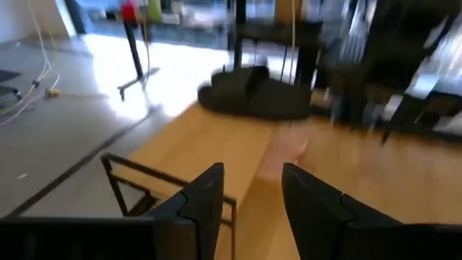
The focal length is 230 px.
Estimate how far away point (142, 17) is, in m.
2.331
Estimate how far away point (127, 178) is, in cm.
33.0
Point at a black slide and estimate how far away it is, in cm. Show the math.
Position in the image: (246, 94)
Edge pixels: (212, 85), (310, 98)
Size in pixels = sqrt((310 - 212)^2 + (98 - 85)^2) = 99 px
Actual size: about 19.3 cm
Depth = focal length * actual size / size in pixels = 230 * 19.3 / 99 = 44.8 cm
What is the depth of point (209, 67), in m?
3.412
